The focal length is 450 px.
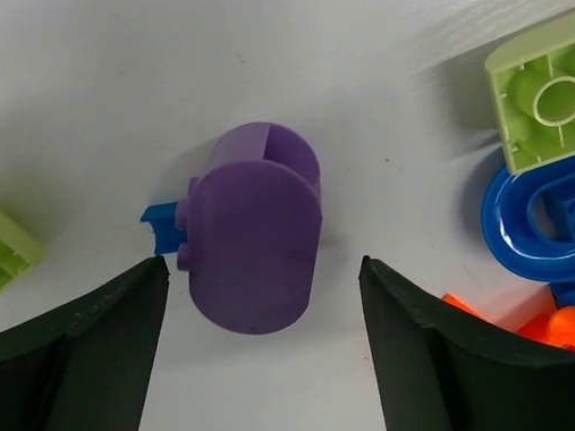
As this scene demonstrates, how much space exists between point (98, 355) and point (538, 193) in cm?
13.1

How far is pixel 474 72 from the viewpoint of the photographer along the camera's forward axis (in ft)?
0.435

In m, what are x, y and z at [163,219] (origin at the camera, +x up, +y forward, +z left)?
(-0.001, 0.158, 0.044)

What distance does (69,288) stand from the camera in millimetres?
184

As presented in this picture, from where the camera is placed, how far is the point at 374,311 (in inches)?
5.03

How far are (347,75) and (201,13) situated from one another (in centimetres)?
4.7

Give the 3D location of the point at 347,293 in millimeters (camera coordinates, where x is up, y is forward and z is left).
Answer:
(-31, 177, -24)

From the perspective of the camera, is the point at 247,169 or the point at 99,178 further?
the point at 99,178

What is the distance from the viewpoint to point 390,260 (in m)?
0.168

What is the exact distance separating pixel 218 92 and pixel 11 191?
0.088 meters

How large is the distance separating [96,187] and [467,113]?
12.9 cm

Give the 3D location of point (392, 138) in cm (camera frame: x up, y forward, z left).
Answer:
(2.5, 14.4, -3.4)

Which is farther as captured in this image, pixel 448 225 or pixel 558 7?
pixel 448 225

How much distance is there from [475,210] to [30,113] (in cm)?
15.6

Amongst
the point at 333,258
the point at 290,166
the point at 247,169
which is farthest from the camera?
the point at 333,258

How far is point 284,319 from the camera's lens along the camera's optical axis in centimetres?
14.5

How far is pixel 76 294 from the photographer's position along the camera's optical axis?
185mm

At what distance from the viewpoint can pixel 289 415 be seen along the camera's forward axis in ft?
0.712

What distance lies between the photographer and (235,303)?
14.3cm

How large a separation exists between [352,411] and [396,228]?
10.4 centimetres

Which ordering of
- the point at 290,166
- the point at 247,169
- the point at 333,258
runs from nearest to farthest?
the point at 247,169 < the point at 290,166 < the point at 333,258

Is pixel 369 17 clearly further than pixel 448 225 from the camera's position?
No

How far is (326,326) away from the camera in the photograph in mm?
186
